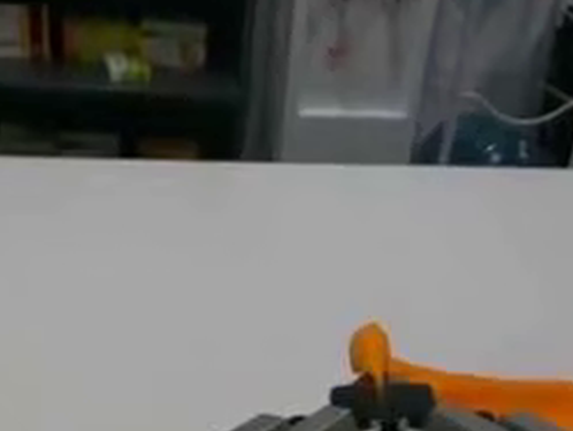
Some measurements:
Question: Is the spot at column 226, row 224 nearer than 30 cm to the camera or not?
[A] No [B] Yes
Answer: A

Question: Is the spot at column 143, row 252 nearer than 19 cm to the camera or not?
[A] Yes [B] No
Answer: B

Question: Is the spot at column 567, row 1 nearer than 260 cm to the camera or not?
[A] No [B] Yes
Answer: B

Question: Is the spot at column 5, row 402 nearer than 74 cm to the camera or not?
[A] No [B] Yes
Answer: B

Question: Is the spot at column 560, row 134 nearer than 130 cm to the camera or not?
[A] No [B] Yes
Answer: A

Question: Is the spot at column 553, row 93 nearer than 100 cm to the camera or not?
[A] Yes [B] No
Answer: B

